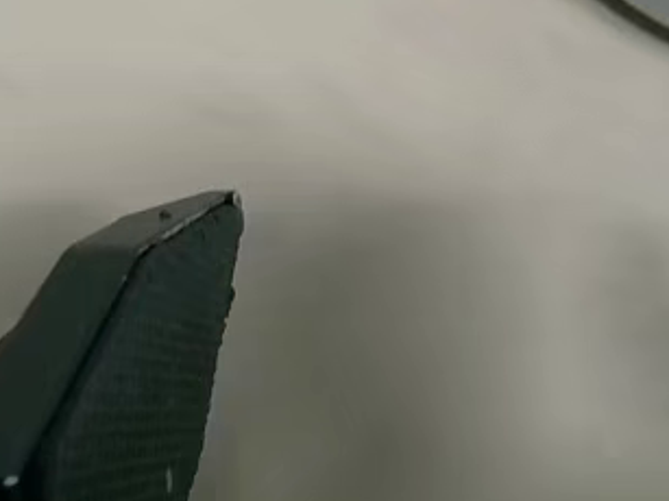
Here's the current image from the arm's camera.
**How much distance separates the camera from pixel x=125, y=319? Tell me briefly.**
The depth of pixel x=125, y=319 is 7.2 centimetres.

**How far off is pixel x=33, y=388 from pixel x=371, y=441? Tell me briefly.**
The straight-line distance between pixel x=371, y=441 and pixel x=33, y=388 is 4.9 centimetres.

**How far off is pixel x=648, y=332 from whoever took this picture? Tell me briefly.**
Pixel x=648, y=332 appears at a camera distance of 12.0 centimetres.

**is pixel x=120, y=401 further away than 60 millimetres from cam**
yes

